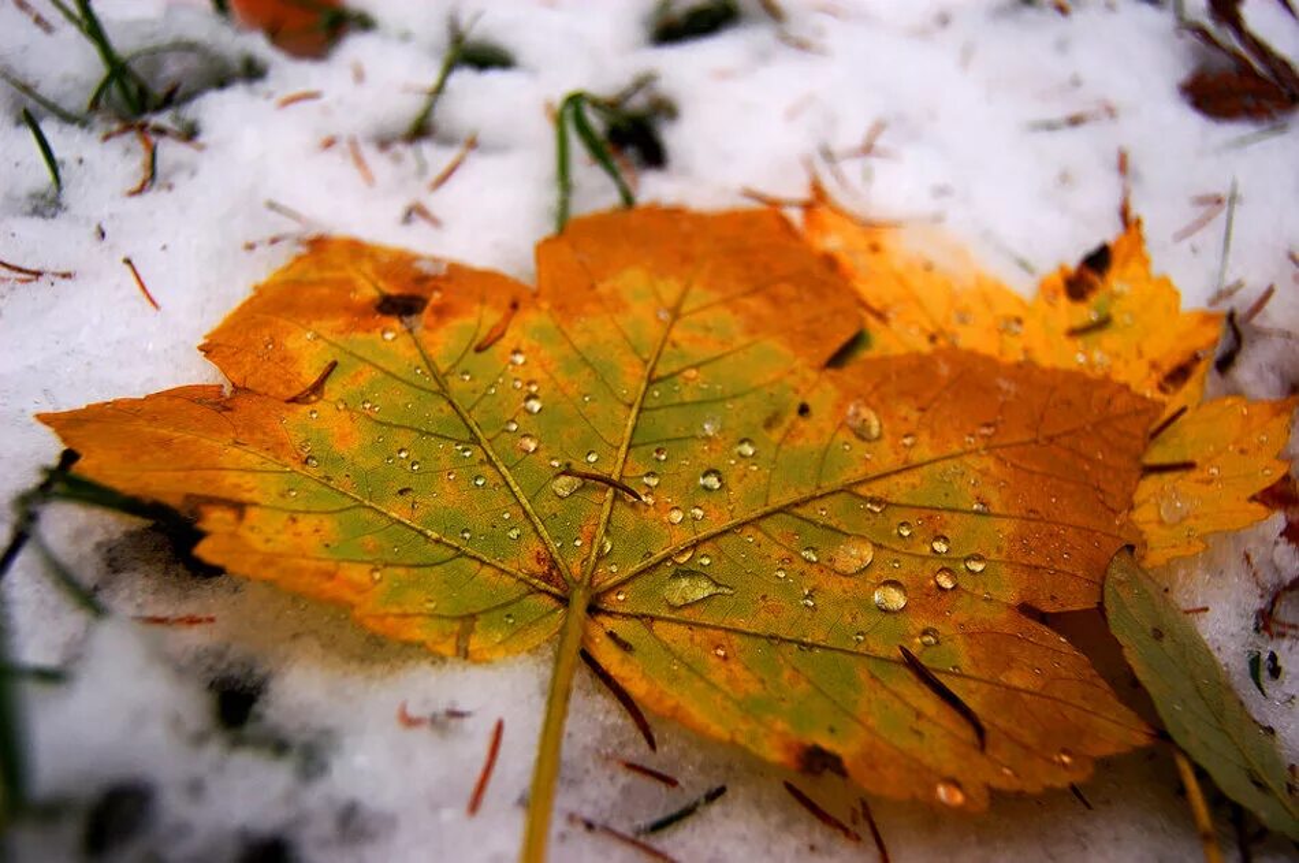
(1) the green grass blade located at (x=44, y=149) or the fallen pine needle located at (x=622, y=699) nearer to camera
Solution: The nearer one is the fallen pine needle.
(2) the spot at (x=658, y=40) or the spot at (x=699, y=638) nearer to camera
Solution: The nearer one is the spot at (x=699, y=638).
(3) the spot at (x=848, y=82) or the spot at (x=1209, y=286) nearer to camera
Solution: The nearer one is the spot at (x=1209, y=286).
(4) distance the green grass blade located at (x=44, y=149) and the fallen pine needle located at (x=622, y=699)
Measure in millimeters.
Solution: Best guess: 134mm.
